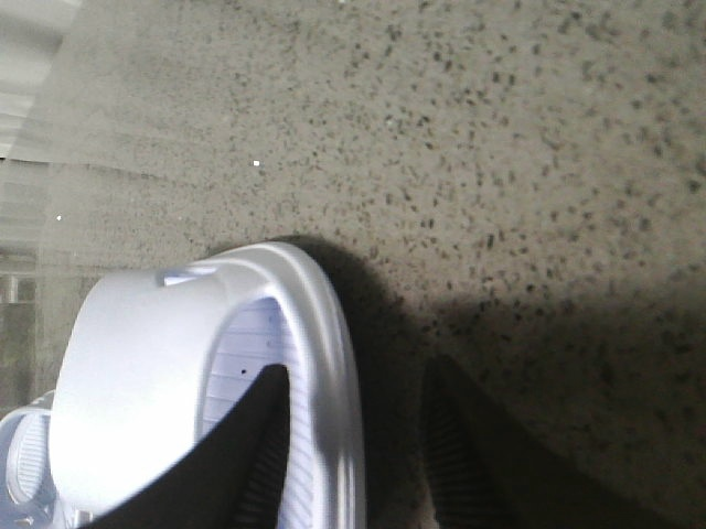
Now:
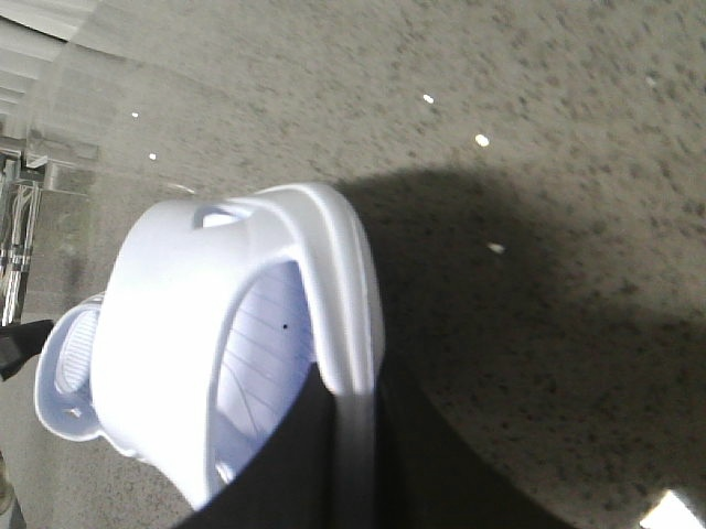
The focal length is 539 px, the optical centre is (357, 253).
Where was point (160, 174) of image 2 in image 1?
[84, 268]
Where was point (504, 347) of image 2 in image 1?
hidden
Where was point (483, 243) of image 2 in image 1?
hidden
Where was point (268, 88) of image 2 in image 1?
[157, 171]
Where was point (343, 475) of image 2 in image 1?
on the gripper
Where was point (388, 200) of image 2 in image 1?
hidden
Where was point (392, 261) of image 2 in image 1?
hidden
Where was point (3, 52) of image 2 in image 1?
out of view
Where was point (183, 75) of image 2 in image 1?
[94, 171]
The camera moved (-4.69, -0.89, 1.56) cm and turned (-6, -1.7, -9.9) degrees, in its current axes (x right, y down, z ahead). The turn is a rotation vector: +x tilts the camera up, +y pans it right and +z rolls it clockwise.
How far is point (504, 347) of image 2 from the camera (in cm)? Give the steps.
In image 1: hidden, so can't triangulate
Estimated depth ≈ 16.2 cm
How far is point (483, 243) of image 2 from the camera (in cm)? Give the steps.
In image 1: hidden, so can't triangulate
Estimated depth ≈ 17.3 cm
